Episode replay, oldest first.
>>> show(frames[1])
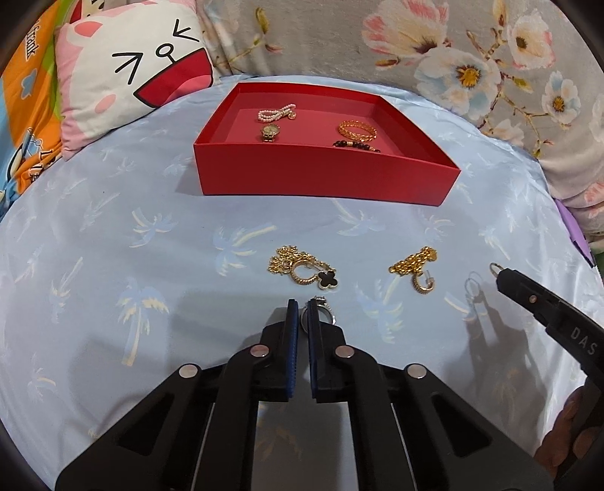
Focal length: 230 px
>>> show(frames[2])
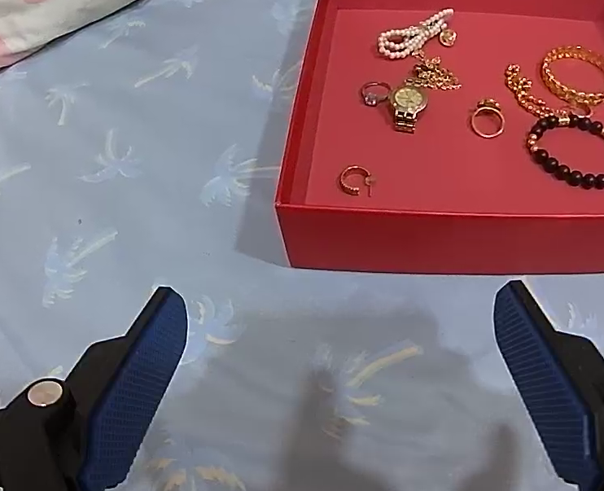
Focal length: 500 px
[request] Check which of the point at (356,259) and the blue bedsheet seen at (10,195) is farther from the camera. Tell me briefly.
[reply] The blue bedsheet seen at (10,195) sits farther back.
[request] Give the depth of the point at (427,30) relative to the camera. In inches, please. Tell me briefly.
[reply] Estimated at 12.6 inches.
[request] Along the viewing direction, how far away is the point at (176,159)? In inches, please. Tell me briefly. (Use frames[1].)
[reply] The camera is 8.5 inches from the point at (176,159).
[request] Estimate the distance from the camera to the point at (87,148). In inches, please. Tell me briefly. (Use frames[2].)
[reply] Its depth is about 11.9 inches.
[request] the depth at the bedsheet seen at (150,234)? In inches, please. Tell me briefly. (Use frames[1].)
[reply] Around 5.9 inches.
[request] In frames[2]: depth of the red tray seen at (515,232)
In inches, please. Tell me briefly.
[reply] That's 7.7 inches.
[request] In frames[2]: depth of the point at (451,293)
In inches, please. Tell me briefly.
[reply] 8.9 inches, roughly.
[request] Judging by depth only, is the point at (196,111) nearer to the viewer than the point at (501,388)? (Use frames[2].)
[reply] no
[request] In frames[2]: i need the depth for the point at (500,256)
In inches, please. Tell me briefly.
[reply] That's 8.3 inches.
